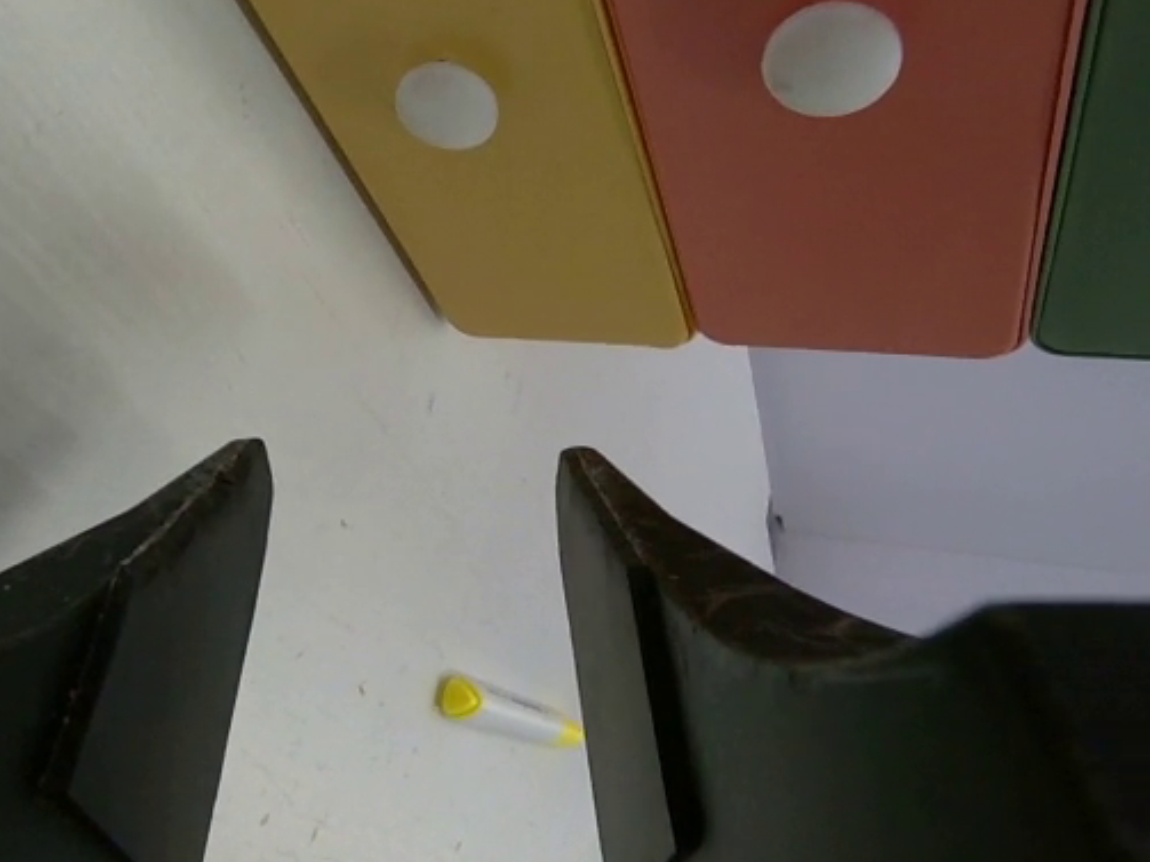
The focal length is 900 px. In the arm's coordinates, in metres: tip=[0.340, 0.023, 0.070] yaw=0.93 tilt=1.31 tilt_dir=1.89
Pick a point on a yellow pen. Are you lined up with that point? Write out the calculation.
Yellow pen: at (508, 707)
Going straight down, the gripper lands at: (161, 453)
Error right in the image ≈ 0.172 m
Error up in the image ≈ -0.102 m
Image right, in the arm's axes = (cos(yaw), sin(yaw)) = (cos(0.93), sin(0.93)) = (0.598, 0.802)
Image up, in the arm's axes = (-sin(yaw), cos(yaw)) = (-0.802, 0.598)
Move = error right · image right + error up · image up = 0.172 · (0.598, 0.802) + (-0.102) · (-0.802, 0.598) = (0.185, 0.077) m
Target = tip + move = (0.340, 0.023) + (0.185, 0.077) = (0.525, 0.100) m
Distance to move = √(0.185² + 0.077²) = 0.200 m
Lined up (within 0.02 m)? 0.200 ≥ 0.02, so no
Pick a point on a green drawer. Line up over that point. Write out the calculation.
Green drawer: at (1123, 104)
Going straight down, the gripper lands at: (161, 453)
Error right in the image ≈ 0.044 m
Error up in the image ≈ 0.059 m
Image right, in the arm's axes = (cos(yaw), sin(yaw)) = (cos(0.93), sin(0.93)) = (0.598, 0.802)
Image up, in the arm's axes = (-sin(yaw), cos(yaw)) = (-0.802, 0.598)
Move = error right · image right + error up · image up = 0.044 · (0.598, 0.802) + 0.059 · (-0.802, 0.598) = (-0.021, 0.071) m
Target = tip + move = (0.340, 0.023) + (-0.021, 0.071) = (0.319, 0.094) m
Distance to move = √((-0.021)² + 0.071²) = 0.074 m
Lined up to begin with (within 0.02 m)? 0.074 ≥ 0.02, so no
